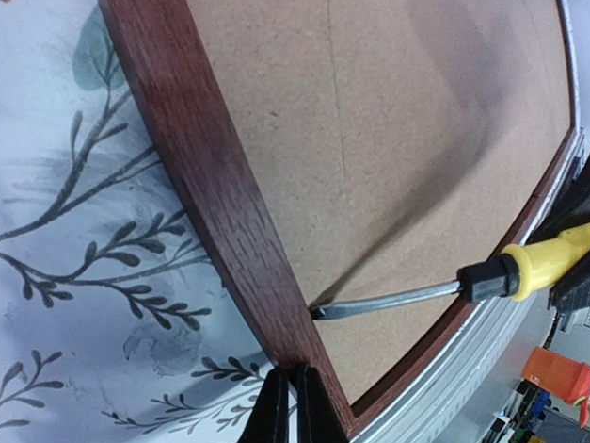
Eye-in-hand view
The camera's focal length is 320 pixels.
The estimated depth of the surface at (272, 175) from the camera is 81mm.
The camera is separated from the surface at (220, 70) by 68mm.
The nearer to the camera, of the surface at (558, 306) and the surface at (417, 201), is the surface at (558, 306).
The surface at (400, 86) has a depth from the camera of 99mm.
